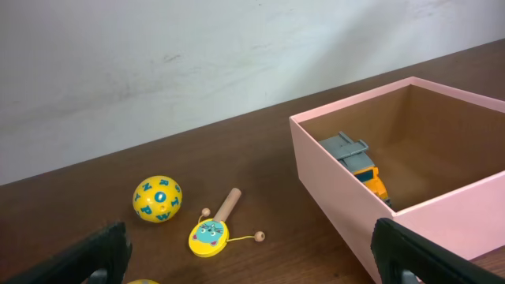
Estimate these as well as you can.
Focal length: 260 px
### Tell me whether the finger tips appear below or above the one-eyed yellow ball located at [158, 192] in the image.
below

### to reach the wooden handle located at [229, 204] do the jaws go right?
nope

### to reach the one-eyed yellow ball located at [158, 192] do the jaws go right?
nope

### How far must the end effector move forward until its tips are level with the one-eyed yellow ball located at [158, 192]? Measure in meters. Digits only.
0.198

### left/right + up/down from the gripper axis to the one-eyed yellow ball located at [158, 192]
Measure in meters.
left: 0.122, then down: 0.132

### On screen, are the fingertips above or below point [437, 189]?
below

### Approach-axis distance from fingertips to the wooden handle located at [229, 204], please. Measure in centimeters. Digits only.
20.3

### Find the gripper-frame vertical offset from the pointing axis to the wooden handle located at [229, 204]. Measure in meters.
down: 0.155

